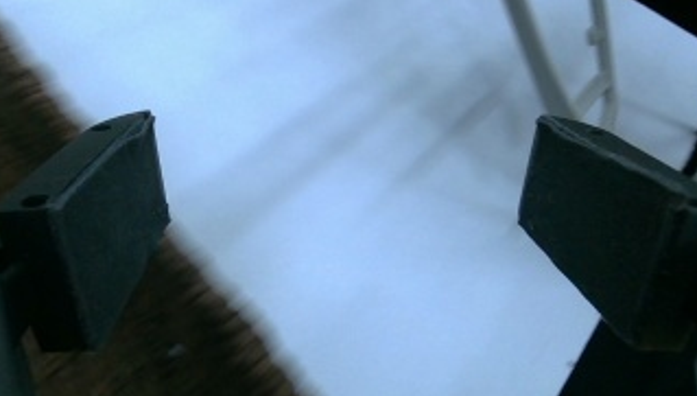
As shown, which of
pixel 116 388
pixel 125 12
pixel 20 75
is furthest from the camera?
pixel 125 12

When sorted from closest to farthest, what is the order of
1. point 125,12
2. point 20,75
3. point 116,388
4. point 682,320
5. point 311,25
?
point 682,320 → point 116,388 → point 20,75 → point 125,12 → point 311,25

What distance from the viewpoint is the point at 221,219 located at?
25.1 cm

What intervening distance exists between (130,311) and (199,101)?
0.448ft

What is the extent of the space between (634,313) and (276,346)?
0.567 ft

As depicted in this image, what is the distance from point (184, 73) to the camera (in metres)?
0.298

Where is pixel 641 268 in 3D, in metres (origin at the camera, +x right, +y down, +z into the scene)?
(0.046, 0.011, 0.078)

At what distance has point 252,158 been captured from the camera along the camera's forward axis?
0.278m

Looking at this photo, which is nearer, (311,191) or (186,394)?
(186,394)

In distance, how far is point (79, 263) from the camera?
0.222 feet

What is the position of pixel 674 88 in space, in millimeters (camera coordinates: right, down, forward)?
(293, -99, 443)

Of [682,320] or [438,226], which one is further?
[438,226]

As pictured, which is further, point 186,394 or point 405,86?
point 405,86

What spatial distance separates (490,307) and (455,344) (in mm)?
33

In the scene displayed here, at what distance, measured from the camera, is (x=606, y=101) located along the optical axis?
40.2 centimetres

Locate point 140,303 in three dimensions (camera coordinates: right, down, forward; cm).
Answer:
(-9.6, 4.8, 21.3)

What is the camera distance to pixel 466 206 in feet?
0.998

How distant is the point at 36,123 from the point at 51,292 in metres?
0.223

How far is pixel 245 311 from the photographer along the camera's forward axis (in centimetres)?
22.7

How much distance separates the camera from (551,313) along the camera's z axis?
280mm

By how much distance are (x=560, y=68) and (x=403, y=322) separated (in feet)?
0.928

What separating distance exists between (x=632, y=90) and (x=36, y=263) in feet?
1.555

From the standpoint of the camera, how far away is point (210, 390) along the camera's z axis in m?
0.204
